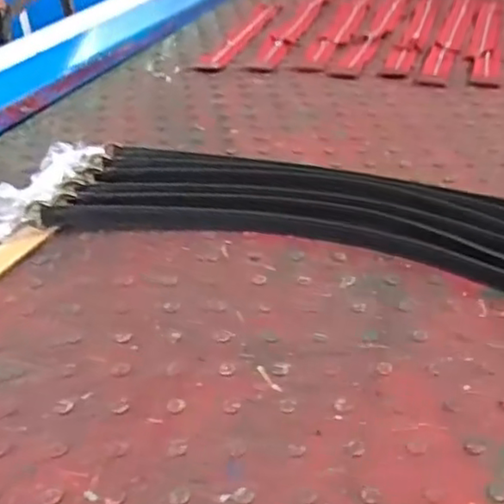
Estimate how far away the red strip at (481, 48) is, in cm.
87.1
